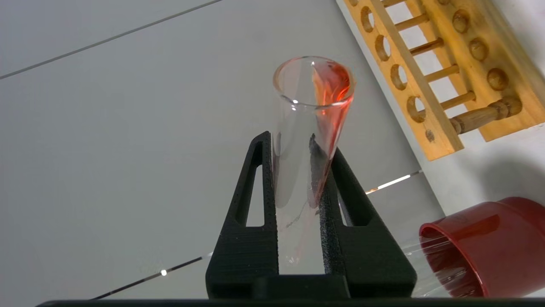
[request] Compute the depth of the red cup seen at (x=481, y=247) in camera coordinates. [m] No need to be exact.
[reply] 0.22 metres
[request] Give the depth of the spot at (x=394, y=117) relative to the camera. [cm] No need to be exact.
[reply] 43 centimetres
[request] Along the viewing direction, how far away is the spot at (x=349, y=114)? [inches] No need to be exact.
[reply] 17 inches
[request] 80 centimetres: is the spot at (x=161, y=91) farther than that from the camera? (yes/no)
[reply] No
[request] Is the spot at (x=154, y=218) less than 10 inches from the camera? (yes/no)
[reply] No
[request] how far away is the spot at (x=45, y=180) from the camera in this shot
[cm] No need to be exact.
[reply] 44 centimetres
